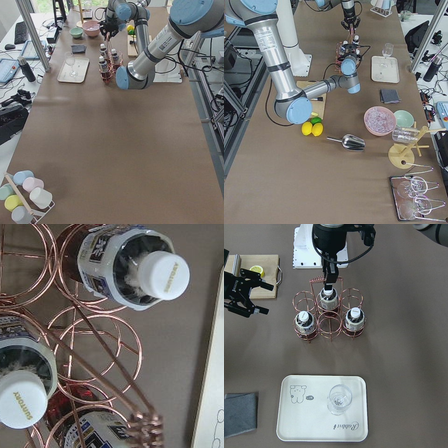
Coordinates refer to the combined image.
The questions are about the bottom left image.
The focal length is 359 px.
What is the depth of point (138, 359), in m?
0.466
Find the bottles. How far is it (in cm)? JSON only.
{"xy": [162, 273], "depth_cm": 25.0}
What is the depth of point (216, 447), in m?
0.501
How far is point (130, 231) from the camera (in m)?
0.284
